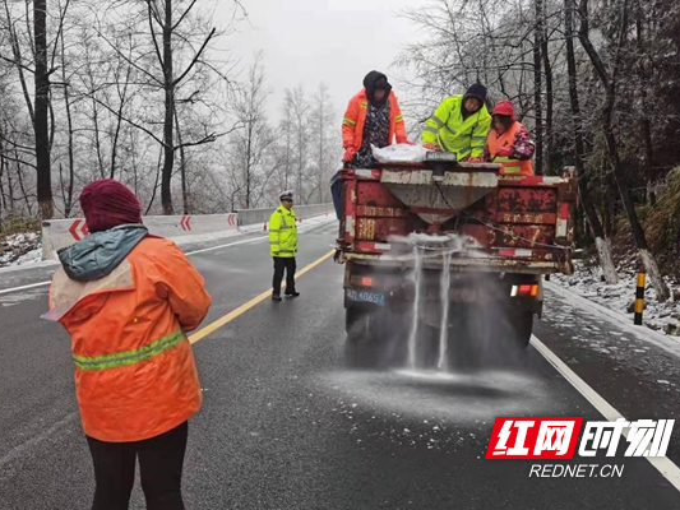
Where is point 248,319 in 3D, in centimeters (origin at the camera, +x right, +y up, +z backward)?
(-124, -87, -706)

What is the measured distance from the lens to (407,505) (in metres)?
2.83

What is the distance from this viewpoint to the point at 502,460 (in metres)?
3.42

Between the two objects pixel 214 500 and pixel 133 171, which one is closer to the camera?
pixel 214 500

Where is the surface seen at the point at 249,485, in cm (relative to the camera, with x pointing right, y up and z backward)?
(-52, -131, -297)

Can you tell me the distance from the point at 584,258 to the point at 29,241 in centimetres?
1618

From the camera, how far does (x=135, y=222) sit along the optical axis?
219cm

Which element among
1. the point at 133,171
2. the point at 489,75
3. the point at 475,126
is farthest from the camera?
the point at 133,171

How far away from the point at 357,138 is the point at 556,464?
4.37 metres

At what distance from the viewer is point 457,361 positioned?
218 inches

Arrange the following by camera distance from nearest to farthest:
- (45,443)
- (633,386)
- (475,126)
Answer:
(45,443)
(633,386)
(475,126)

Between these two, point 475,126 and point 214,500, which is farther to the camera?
point 475,126

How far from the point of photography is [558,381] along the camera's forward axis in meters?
4.96

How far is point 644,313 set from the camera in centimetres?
877

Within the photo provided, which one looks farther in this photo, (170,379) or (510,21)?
(510,21)

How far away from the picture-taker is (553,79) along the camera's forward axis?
1385cm

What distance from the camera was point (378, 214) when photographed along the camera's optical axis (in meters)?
5.32

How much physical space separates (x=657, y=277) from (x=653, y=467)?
6919 millimetres

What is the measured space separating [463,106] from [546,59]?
795 centimetres

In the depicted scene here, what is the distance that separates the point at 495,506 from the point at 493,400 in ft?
5.31

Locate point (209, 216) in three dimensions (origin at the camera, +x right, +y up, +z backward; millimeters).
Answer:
(-5773, 1725, -23080)

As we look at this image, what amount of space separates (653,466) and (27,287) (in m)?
9.58

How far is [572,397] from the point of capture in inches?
180
